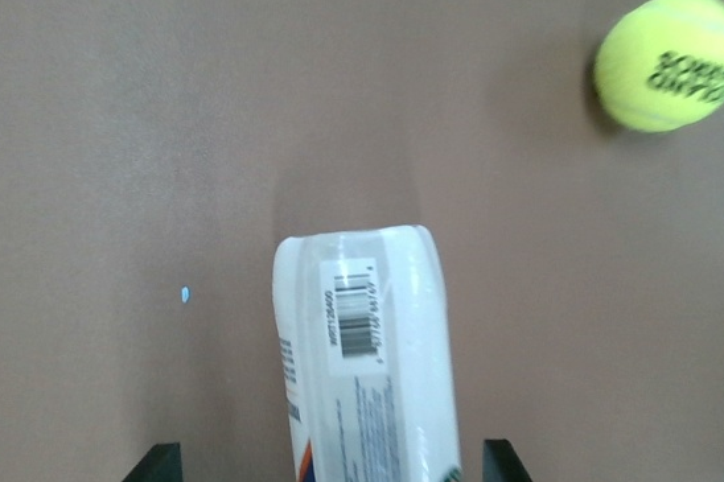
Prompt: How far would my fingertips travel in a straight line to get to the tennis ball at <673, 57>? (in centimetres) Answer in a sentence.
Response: The tennis ball at <673, 57> is located 23.9cm from the end effector's fingertips.

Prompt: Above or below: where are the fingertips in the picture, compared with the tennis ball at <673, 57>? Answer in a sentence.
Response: In the picture, the fingertips are below the tennis ball at <673, 57>.

